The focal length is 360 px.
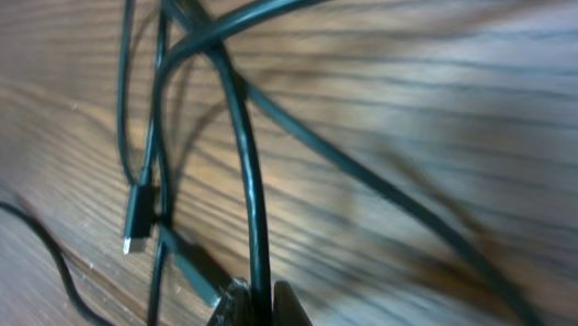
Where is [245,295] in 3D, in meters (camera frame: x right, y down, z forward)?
(-0.010, 0.030, 0.081)

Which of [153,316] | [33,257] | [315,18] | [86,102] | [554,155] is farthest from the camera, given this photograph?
[33,257]

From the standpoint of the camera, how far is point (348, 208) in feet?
0.393

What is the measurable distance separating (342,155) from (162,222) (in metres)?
0.088

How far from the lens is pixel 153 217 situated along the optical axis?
158 mm

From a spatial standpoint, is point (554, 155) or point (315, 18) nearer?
point (554, 155)

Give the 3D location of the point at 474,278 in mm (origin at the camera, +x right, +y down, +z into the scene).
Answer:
(53, 33, 103)

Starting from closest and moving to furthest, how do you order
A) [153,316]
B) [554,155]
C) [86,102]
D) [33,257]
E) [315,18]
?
[554,155], [315,18], [153,316], [86,102], [33,257]

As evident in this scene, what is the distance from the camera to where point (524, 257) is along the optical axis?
98 mm

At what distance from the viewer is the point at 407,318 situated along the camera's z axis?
0.112 m

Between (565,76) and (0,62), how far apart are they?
30.2cm

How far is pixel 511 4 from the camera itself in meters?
0.098

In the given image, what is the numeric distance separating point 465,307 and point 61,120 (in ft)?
0.702

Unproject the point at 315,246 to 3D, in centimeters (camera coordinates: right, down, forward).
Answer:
(0.9, 2.9, 12.6)

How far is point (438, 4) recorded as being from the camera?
0.106m

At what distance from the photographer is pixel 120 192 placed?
0.174m

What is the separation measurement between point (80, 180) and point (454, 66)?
0.187m

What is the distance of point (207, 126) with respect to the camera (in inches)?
5.77

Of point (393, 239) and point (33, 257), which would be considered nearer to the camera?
point (393, 239)

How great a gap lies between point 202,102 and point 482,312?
0.122m

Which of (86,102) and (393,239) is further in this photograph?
(86,102)

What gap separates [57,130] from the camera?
199 mm

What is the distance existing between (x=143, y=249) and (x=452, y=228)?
134 mm
